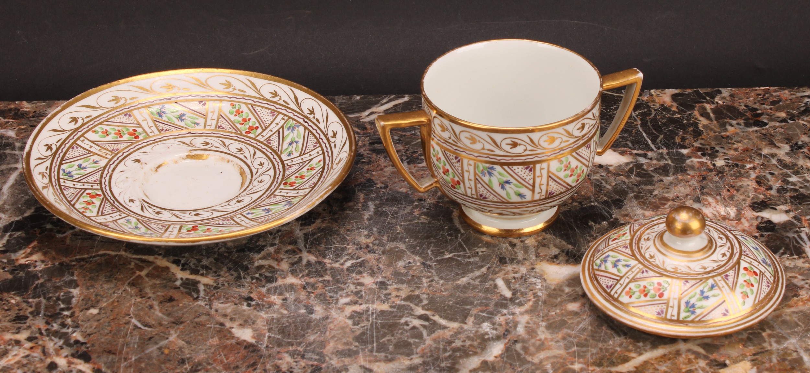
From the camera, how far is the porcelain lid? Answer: Its depth is about 528mm.
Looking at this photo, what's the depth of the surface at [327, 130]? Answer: It's 661mm away.
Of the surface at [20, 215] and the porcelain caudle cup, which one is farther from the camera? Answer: My answer is the surface at [20, 215].
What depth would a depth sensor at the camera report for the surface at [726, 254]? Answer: Close to 535mm.
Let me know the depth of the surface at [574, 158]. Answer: Its depth is about 568mm.
